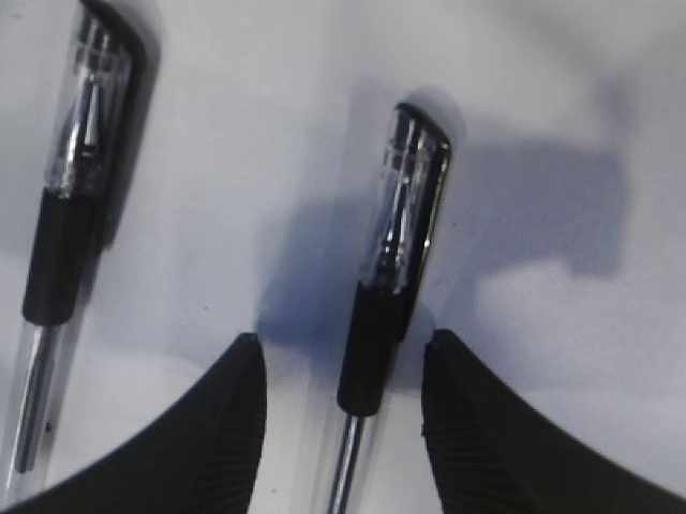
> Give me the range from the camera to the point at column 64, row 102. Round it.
~4 inches.
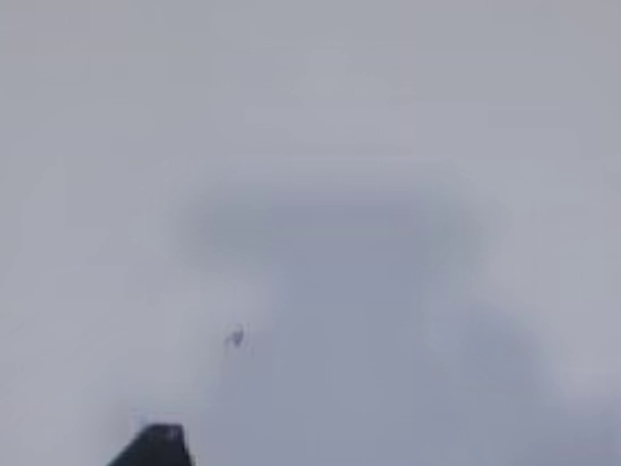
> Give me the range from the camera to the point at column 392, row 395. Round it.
~15 inches.
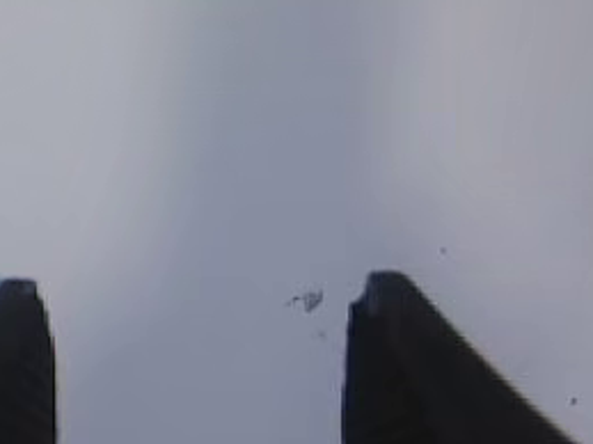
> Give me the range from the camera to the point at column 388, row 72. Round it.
~10 inches.
